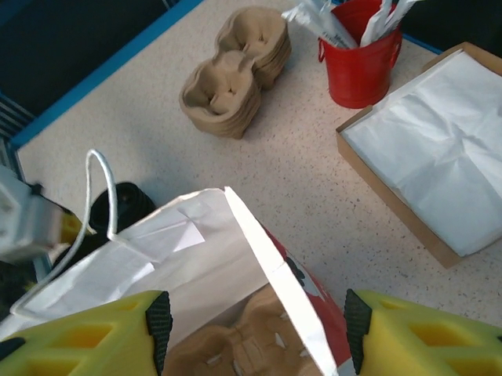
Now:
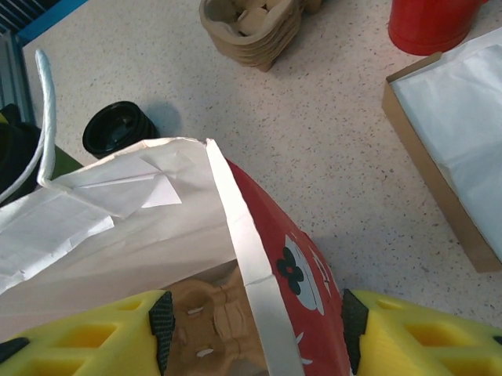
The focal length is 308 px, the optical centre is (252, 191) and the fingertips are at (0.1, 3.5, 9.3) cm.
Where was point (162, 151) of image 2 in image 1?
[191, 202]
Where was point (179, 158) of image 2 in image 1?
[202, 206]
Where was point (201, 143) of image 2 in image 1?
[221, 190]
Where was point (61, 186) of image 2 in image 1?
[122, 239]
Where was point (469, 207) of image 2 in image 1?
[421, 215]
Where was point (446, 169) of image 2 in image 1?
[397, 190]
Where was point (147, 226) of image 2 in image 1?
[175, 270]
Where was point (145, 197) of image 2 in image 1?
[177, 241]
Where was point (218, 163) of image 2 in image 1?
[235, 203]
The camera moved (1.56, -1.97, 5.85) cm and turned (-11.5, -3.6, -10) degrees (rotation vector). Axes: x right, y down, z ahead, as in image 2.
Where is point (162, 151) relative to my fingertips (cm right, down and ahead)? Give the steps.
Same point in image 1: (191, 202)
Lens distortion: small
Without the rotation = (191, 202) rotated by (11.5, 3.6, 10) degrees = (214, 131)
Parallax in x = 214 - 162 = 52 px
Pixels from centre = 214 - 252 = -38 px
Depth = (focal length × move right - pixels from centre × move ahead) / parallax = (308 × 1.56 - (-38) × 5.85) / 52 = (480.48 - (-222.3)) / 52 = 702.78 / 52 = 13.5 cm
Right of the camera = (x - centre x) × depth / focal length = (162 - 252) × 13.5 / 308 = -3.9 cm
Down from the camera = (y - centre y) × depth / focal length = (151 - 191) × 13.5 / 308 = -1.8 cm
From the fingertips = (right, down, depth) - fingertips = (-3.9, -1.8, 13.5) - (0.1, 3.5, 9.3) = (-4.0, -5.3, 4.2) cm
Between the fingers? no
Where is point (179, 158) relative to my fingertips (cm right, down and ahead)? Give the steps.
Same point in image 1: (202, 206)
Lens distortion: small
Without the rotation = (202, 206) rotated by (11.5, 3.6, 10) degrees = (225, 137)
Parallax in x = 225 - 179 = 46 px
Pixels from centre = 225 - 252 = -27 px
Depth = (focal length × move right - pixels from centre × move ahead) / parallax = (308 × 1.56 - (-27) × 5.85) / 46 = (480.48 - (-157.95)) / 46 = 638.43 / 46 = 13.9 cm
Right of the camera = (x - centre x) × depth / focal length = (179 - 252) × 13.9 / 308 = -3.3 cm
Down from the camera = (y - centre y) × depth / focal length = (158 - 191) × 13.9 / 308 = -1.5 cm
From the fingertips = (right, down, depth) - fingertips = (-3.3, -1.5, 13.9) - (0.1, 3.5, 9.3) = (-3.4, -5.0, 4.6) cm
Between the fingers? no
